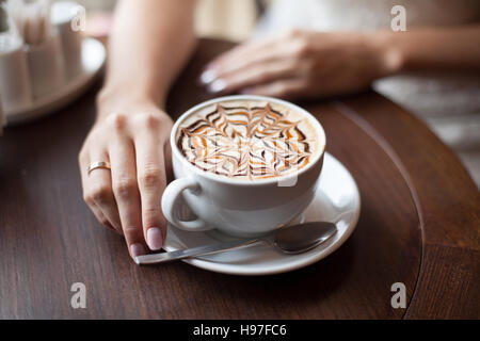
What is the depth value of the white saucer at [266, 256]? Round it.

The camera is 45 cm from the white saucer at [266, 256].

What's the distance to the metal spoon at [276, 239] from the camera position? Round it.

46 cm.

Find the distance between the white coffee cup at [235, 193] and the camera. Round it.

I'd say 43 cm.

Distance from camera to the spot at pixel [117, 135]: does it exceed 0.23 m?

yep

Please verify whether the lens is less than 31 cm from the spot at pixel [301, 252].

nope

